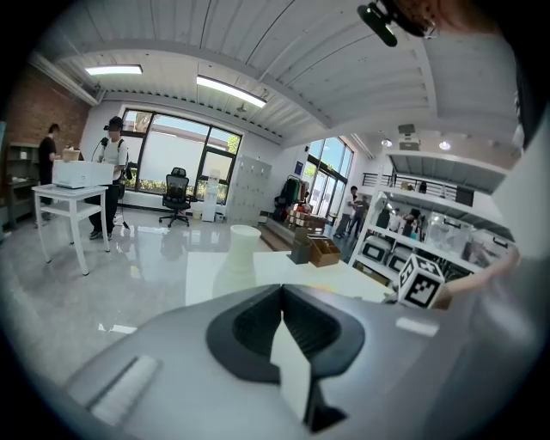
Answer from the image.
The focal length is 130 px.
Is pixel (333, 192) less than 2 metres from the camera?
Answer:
no
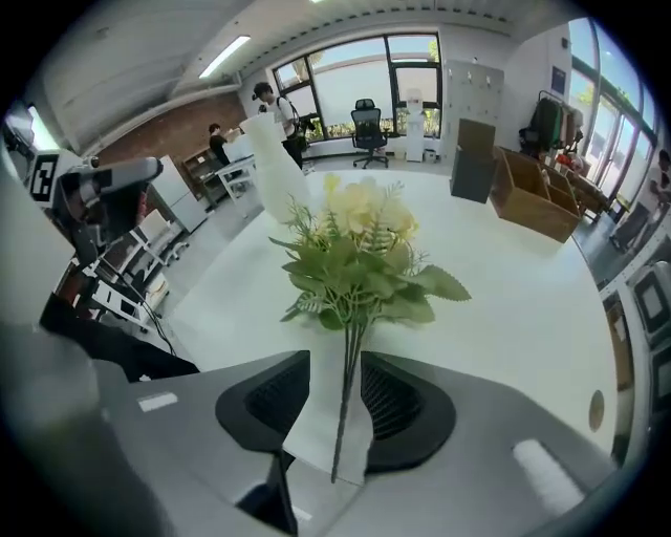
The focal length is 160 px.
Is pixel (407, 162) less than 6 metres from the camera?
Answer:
yes
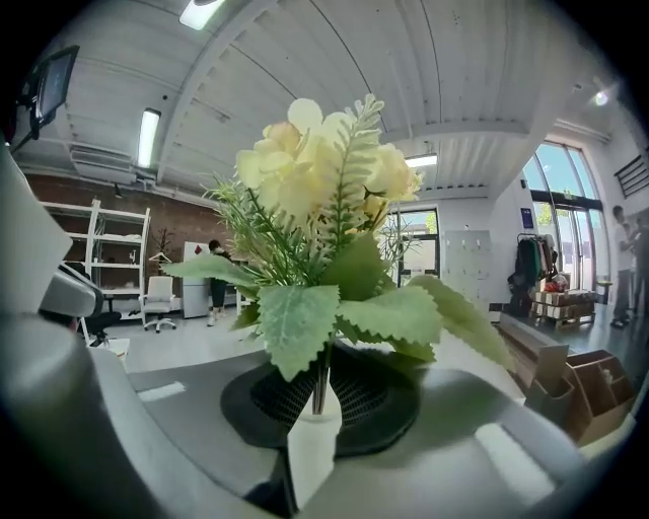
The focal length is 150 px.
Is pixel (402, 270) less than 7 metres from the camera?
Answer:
yes
